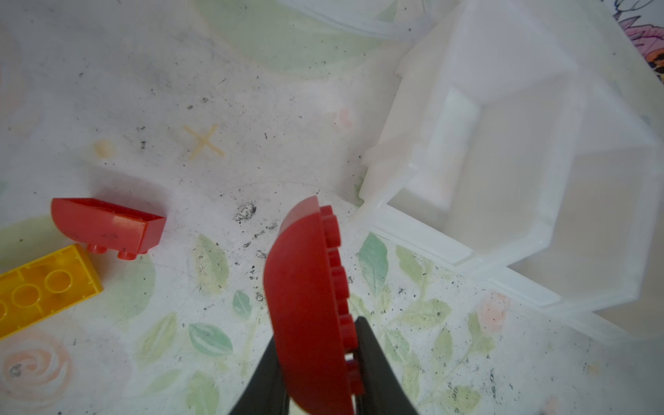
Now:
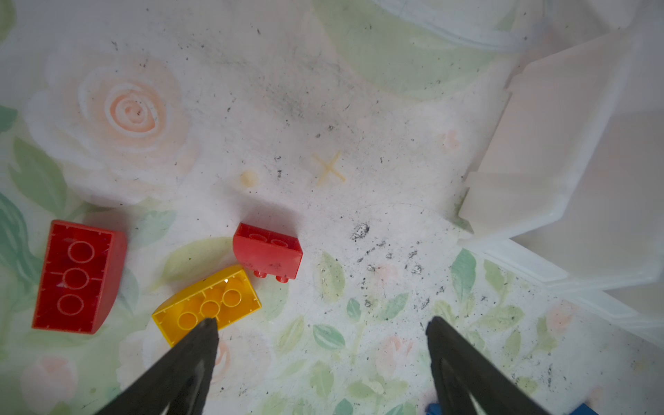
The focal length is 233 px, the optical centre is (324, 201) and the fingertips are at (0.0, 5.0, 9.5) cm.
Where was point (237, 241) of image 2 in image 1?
[56, 205]
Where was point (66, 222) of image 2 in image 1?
out of view
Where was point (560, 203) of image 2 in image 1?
[415, 152]
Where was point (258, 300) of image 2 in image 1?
[94, 283]
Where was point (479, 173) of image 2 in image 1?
[373, 148]
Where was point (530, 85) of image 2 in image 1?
[414, 66]
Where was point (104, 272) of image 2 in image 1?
out of view
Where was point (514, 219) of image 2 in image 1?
[387, 180]
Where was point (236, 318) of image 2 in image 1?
[63, 306]
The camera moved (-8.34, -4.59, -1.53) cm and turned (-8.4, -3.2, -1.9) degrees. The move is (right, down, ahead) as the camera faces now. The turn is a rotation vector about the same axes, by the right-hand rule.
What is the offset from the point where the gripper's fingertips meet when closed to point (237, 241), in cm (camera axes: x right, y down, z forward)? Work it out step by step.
In image 1: (56, 205)
Lens distortion: small
Without the rotation = (56, 205) rotated by (8.4, 3.2, 1.9) degrees = (82, 163)
Parallax in x = 82 − 237 = -155 px
Pixels from centre = 82 − 324 = -242 px
Depth = (focal length × move right − pixels from centre × move ahead) / parallax = (233 × (-8.34) − (-242) × (-1.53)) / (-155) = (-1943.22 − 370.26) / (-155) = -2313.48 / (-155) = 14.9 cm
Right of the camera ≈ -5.6 cm
Down from the camera ≈ 2.4 cm
Offset = (right, down, depth) − fingertips = (-5.6, 2.4, 14.9) − (0.0, 5.0, 9.5) = (-5.6, -2.6, 5.4) cm
Would closing now pinch that exact spot? no
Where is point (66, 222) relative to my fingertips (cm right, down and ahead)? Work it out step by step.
In image 1: out of view, so can't triangulate
Depth by eye ≈ 13.4 cm
Right of the camera = (x − centre x) × depth / focal length = (66 − 324) × 13.4 / 233 = -14.8 cm
Down from the camera = (y − centre y) × depth / focal length = (222 − 201) × 13.4 / 233 = 1.2 cm
Offset = (right, down, depth) − fingertips = (-14.8, 1.2, 13.4) − (0.0, 5.0, 9.5) = (-14.8, -3.8, 3.9) cm
Would closing now pinch that exact spot? no
